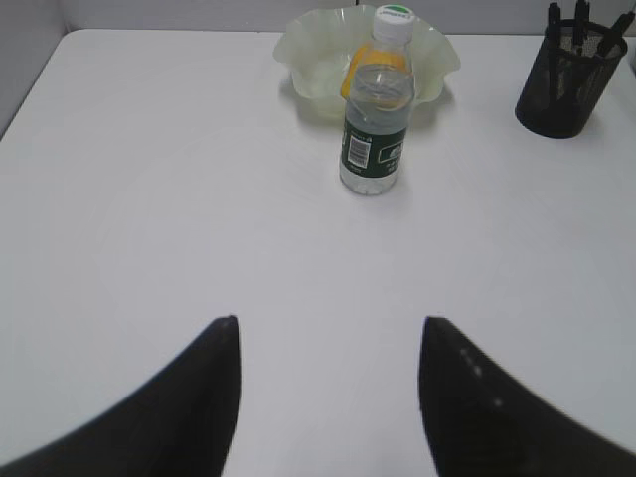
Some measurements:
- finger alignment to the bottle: right 47 mm, up 32 mm
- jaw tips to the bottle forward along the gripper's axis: 316 mm
